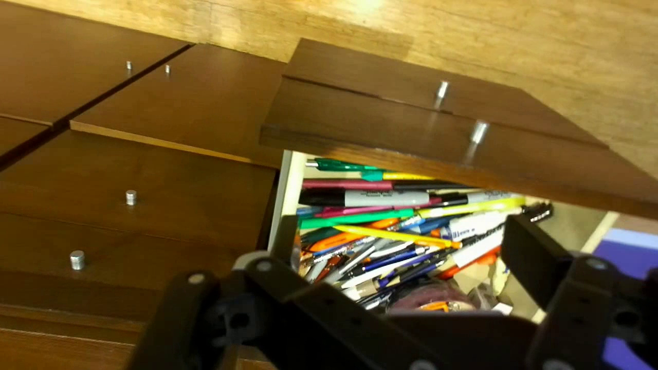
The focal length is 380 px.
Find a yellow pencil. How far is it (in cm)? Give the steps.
Pixel: (428, 240)
Opposite edges: (334, 226), (459, 246)
Size in the image = sqrt((459 - 334)**2 + (246 - 226)**2) = 127 px
Physical size ~ 14.1 cm
Depth = focal length * physical size / size in the image = 380 * 14.1 / 127 = 42.2 cm
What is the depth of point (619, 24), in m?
1.286
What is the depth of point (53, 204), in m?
0.473
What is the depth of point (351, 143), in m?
0.260
